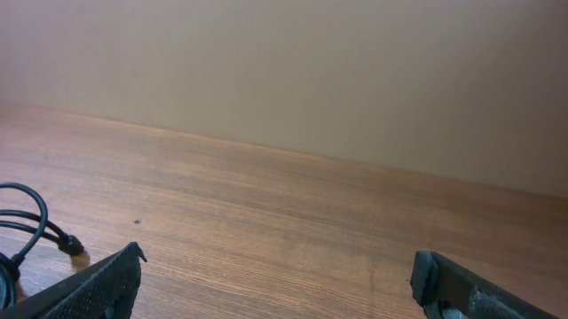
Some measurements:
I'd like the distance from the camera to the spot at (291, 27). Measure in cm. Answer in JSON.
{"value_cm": 53.9}
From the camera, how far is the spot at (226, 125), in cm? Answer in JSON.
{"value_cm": 64.6}
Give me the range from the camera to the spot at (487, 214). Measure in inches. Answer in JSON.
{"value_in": 18.8}
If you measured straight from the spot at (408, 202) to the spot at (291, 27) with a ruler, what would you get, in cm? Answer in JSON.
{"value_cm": 38.2}
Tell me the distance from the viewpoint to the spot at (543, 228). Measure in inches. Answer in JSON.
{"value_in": 18.1}
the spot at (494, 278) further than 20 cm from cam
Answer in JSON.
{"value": true}
